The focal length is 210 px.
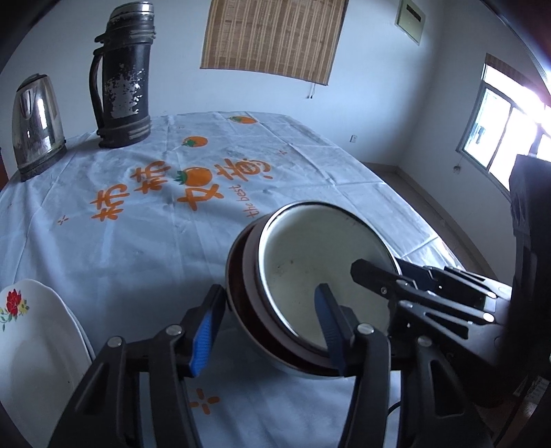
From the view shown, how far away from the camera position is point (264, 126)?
524mm

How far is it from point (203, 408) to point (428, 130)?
11.671ft

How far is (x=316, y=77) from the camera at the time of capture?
151.1 cm

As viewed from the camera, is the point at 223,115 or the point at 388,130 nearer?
the point at 223,115

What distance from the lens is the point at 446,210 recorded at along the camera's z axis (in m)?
2.198

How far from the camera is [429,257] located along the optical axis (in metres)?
0.259

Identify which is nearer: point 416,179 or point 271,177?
point 271,177

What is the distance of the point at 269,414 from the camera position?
0.107m

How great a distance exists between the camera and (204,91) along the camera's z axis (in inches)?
51.60

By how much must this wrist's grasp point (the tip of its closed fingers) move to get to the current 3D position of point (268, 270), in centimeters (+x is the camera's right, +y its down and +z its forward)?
(0.0, -0.9, 2.5)

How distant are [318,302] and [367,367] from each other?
57 mm

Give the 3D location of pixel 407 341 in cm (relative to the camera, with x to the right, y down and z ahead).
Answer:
(6.0, 4.6, 6.9)

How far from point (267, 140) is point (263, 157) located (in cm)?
9.7

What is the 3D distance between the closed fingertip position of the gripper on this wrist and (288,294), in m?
0.033

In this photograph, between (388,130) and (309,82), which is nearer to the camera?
(309,82)

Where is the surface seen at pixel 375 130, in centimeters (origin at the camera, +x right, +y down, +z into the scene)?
(133.5, -132.4, 217.7)

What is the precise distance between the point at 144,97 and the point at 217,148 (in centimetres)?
21.5

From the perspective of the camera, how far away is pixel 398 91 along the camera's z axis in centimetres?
180.5

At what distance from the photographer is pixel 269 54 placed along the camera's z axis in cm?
125.0

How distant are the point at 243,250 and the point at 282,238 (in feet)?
0.138

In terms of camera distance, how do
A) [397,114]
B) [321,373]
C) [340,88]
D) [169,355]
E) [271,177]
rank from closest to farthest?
[169,355] → [321,373] → [271,177] → [340,88] → [397,114]

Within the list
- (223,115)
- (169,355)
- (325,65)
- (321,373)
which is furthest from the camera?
(325,65)

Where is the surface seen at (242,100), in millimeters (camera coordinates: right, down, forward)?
(-223, -1124, 1488)

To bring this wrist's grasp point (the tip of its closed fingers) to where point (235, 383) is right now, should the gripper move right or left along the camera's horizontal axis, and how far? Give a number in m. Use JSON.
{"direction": "left", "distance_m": 0.024}

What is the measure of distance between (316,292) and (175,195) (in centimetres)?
21.8

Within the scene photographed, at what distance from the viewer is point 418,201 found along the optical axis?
7.759 ft

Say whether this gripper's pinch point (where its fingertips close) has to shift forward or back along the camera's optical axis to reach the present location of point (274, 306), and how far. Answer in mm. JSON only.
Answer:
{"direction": "back", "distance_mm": 34}
